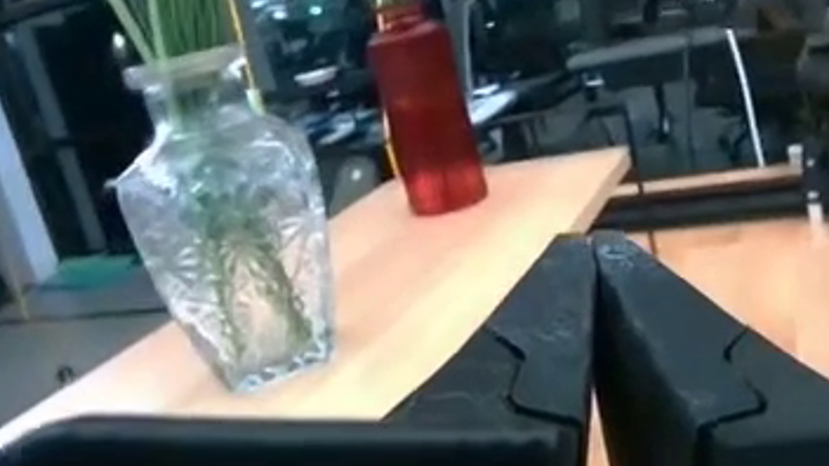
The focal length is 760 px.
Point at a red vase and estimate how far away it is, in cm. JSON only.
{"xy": [410, 57], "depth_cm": 46.3}
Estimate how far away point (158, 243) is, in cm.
26.9
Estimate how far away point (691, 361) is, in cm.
6.9
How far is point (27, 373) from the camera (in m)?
3.12
